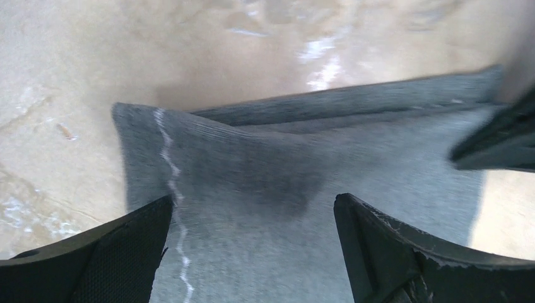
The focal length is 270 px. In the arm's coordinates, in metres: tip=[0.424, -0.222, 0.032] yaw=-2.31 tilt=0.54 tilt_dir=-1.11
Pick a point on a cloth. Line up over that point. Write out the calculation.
Cloth: pixel (265, 164)
Where the gripper would land: (252, 185)
Offset right in the image ~ 0.007 m
Offset up in the image ~ 0.015 m
Image right, in the arm's axes = (cos(yaw), sin(yaw)) = (cos(-2.31), sin(-2.31)) = (-0.674, -0.739)
Image up, in the arm's axes = (-sin(yaw), cos(yaw)) = (0.739, -0.674)
Move = offset right * image right + offset up * image up = 0.007 * (-0.674, -0.739) + 0.015 * (0.739, -0.674) = (0.006, -0.015) m
Goal = tip + move = (0.424, -0.222) + (0.006, -0.015) = (0.430, -0.237) m
Length of the move = sqrt(0.006**2 + (-0.015)**2) = 0.016 m
Lined up before the move (within 0.02 m)? 0.016 < 0.02, so yes
